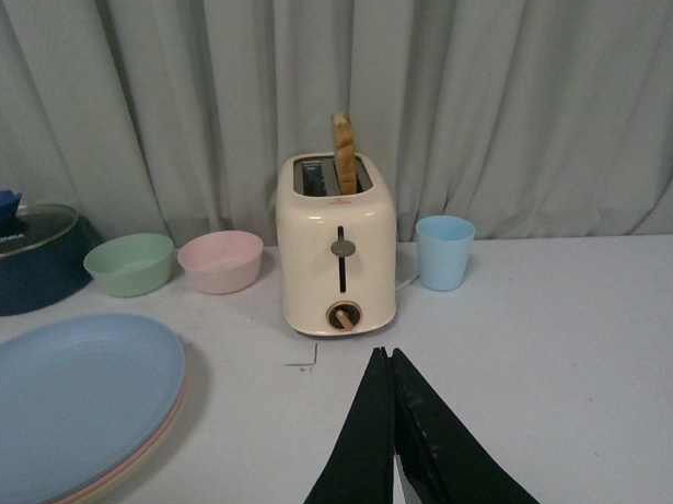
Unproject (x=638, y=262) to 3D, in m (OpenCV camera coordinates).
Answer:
(0.444, 0.016, 0.637)

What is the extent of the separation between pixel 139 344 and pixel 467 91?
50.3cm

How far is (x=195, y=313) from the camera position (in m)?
0.55

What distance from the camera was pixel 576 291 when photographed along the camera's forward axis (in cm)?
58.0

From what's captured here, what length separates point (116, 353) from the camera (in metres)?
0.48

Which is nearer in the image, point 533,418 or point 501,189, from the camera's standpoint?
point 533,418

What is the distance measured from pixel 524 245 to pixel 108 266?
0.63 meters

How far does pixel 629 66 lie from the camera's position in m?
0.56

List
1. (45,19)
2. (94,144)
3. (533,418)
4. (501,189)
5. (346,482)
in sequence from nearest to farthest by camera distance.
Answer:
1. (346,482)
2. (533,418)
3. (45,19)
4. (94,144)
5. (501,189)

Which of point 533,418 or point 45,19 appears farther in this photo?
point 45,19

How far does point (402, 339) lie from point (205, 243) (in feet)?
1.06

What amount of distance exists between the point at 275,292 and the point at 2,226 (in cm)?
36.6

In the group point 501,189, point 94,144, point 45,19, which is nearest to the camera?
point 45,19

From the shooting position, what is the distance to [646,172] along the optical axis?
2.098ft

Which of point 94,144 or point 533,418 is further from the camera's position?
point 94,144

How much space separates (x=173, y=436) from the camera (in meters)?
0.39

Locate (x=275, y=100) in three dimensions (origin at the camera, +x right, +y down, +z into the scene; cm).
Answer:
(-8.0, -19.8, 56.8)

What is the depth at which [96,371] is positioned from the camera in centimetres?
45.5

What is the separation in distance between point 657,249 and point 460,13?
47.4cm

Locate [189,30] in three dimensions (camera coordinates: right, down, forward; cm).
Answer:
(-17.4, -26.4, 51.6)

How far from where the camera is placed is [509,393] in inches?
17.00

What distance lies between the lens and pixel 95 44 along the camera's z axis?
516mm

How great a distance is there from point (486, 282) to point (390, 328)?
17.3 centimetres
